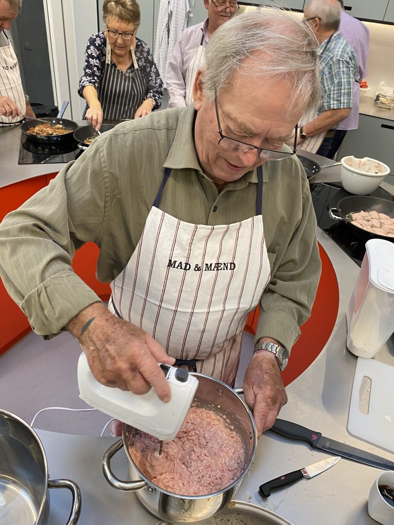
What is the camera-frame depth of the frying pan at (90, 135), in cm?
231.6
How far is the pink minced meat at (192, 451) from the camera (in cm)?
80.0
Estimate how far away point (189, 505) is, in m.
0.681
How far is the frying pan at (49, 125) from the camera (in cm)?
240.2
